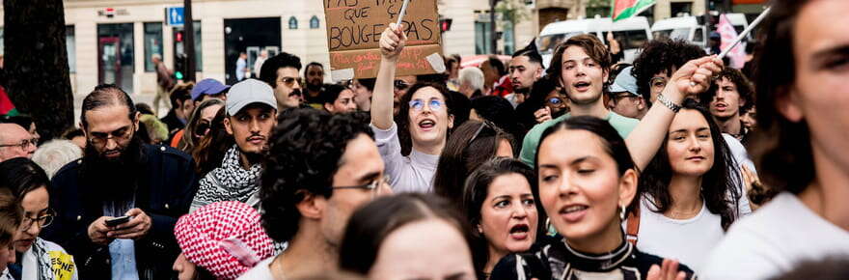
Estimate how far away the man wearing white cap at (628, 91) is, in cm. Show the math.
Edge pixels: (620, 64), (638, 119)
Physical size ≈ 35.4 cm
Apparent size = √((638 − 620)² + (119 − 64)²) = 58 px
Focal length ≈ 1060 px
Depth = focal length × physical size ÷ apparent size = 1060 × 35.4 ÷ 58 = 647.0 cm
